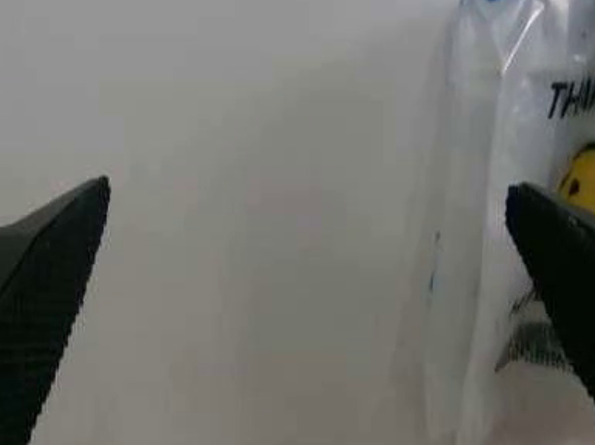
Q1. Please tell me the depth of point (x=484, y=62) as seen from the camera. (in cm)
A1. roughly 41.5 cm

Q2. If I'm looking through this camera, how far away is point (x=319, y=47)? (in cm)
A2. roughly 46.9 cm

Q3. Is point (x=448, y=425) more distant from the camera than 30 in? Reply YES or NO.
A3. NO

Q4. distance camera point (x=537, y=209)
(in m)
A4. roughly 0.115 m

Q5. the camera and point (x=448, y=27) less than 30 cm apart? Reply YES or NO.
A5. NO

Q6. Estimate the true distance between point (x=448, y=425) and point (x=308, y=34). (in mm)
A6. roughly 327 mm

